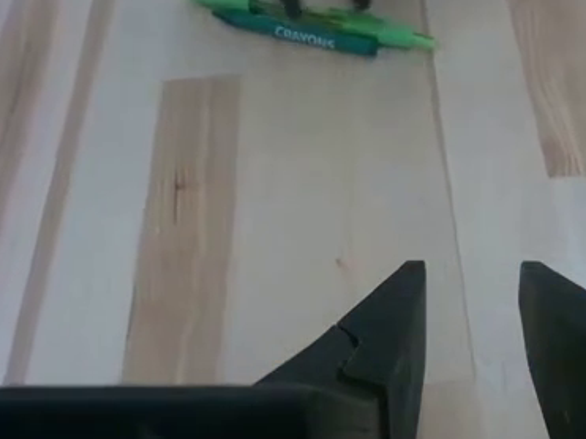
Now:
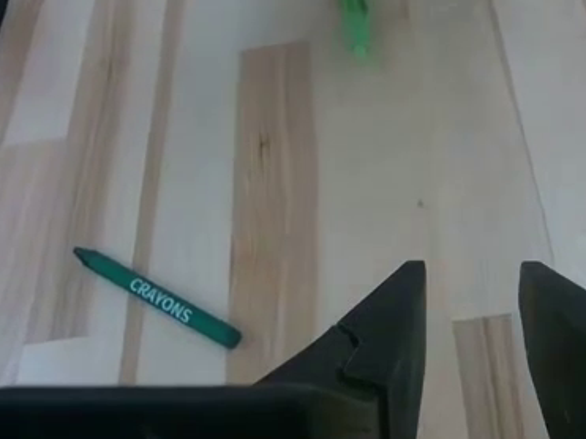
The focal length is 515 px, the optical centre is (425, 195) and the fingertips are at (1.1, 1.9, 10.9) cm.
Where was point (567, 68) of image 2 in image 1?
[500, 127]
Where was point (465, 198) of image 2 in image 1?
[385, 257]
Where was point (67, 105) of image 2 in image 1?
out of view
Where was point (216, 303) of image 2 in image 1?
[110, 357]
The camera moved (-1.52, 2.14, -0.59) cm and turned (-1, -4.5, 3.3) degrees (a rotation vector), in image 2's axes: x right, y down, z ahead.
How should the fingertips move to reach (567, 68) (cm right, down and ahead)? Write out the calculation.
Match in image 1: (500, 127)
Lens distortion: small
Without the rotation = (500, 127) rotated by (1, 4.5, -3.3) degrees = (538, 111)
Disparity in y = 111 - 68 = 43 px
Pixels from centre = 111 - 195 = -84 px
Depth = (focal length × move down - pixels from centre × move ahead) / disparity = (515 × 2.14 - (-84) × (-0.59)) / 43 = (1102.1 - 49.56) / 43 = 1052.54 / 43 = 24.5 cm
Right of the camera = (x - centre x) × depth / focal length = (567 - 425) × 24.5 / 515 = 6.8 cm
Down from the camera = (y - centre y) × depth / focal length = (68 - 195) × 24.5 / 515 = -6.0 cm
From the fingertips = (right, down, depth) - fingertips = (6.8, -6.0, 24.5) - (1.1, 1.9, 10.9) = (5.7, -7.9, 13.6) cm
Would closing now pinch that exact spot? no
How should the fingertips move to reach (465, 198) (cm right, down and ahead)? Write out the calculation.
Match in image 1: (385, 257)
Lens distortion: small
Without the rotation = (385, 257) rotated by (1, 4.5, -3.3) degrees = (429, 249)
Disparity in y = 249 - 198 = 51 px
Pixels from centre = 249 - 195 = 54 px
Depth = (focal length × move down - pixels from centre × move ahead) / disparity = (515 × 2.14 - 54 × (-0.59)) / 51 = (1102.1 - (-31.86)) / 51 = 1133.96 / 51 = 22.2 cm
Right of the camera = (x - centre x) × depth / focal length = (465 - 425) × 22.2 / 515 = 1.7 cm
Down from the camera = (y - centre y) × depth / focal length = (198 - 195) × 22.2 / 515 = 0.1 cm
From the fingertips = (right, down, depth) - fingertips = (1.7, 0.1, 22.2) - (1.1, 1.9, 10.9) = (0.6, -1.8, 11.3) cm
Would closing now pinch that exact spot? no
